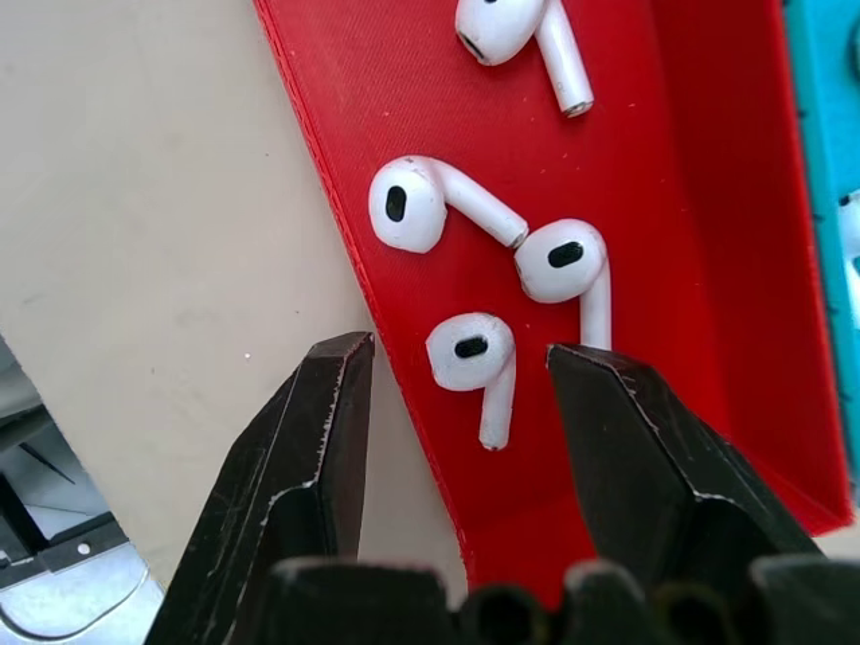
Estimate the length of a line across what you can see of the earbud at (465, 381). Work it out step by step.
Actual size: about 1.7 cm
Edges: (437, 381), (513, 381)
Size in pixels = 513 - 437 = 76 px
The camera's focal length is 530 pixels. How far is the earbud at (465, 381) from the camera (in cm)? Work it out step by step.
Depth = focal length * actual size / size in pixels = 530 * 1.7 / 76 = 11.9 cm
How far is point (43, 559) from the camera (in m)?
0.718
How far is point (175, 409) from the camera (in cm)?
11.7
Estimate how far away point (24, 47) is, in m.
0.100
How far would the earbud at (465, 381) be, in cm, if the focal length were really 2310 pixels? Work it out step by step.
Depth = focal length * actual size / size in pixels = 2310 * 1.7 / 76 = 51.7 cm
